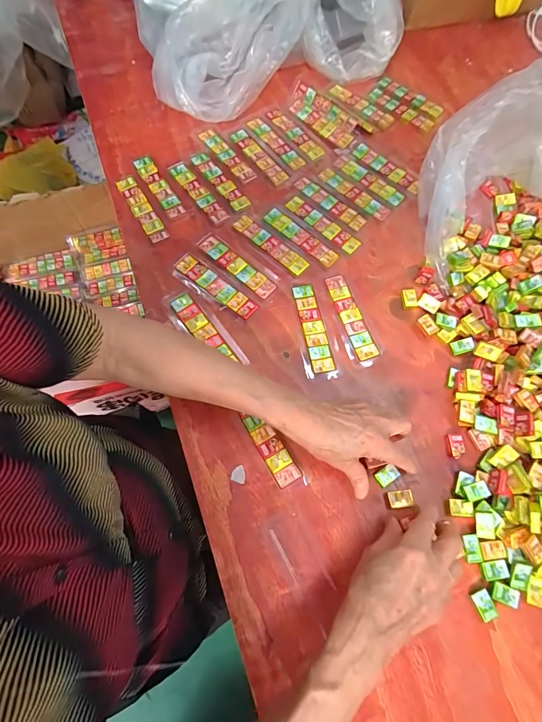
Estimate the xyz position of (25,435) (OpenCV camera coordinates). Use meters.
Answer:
(-0.178, 0.054, 0.260)

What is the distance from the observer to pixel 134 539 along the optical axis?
1.180 ft

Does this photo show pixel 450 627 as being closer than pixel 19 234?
Yes

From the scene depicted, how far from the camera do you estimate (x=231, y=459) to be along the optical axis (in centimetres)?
39.4

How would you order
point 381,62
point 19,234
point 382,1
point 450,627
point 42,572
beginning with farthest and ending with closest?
point 19,234
point 381,62
point 382,1
point 450,627
point 42,572

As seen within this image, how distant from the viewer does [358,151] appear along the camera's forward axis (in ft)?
1.803

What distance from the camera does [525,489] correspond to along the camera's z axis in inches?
14.42

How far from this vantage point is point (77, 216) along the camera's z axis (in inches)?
28.15

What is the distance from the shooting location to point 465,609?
0.351 meters

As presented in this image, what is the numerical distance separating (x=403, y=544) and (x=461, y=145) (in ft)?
1.608

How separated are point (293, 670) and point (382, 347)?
34.3cm

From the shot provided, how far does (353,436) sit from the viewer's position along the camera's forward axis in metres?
0.342

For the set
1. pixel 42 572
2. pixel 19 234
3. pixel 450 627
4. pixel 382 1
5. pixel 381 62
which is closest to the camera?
pixel 42 572

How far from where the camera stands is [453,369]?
1.421 ft

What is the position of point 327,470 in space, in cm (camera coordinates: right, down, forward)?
(6.2, 12.1, 39.5)

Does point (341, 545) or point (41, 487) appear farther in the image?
point (341, 545)

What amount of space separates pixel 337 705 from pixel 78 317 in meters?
0.348

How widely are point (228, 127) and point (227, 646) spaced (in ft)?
3.597

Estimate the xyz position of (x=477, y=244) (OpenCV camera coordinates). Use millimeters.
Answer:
(282, -159, 487)

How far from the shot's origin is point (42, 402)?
0.305 meters

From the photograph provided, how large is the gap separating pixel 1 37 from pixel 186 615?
65.52 inches

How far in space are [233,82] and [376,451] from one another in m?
0.578

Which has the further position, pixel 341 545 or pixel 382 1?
pixel 382 1
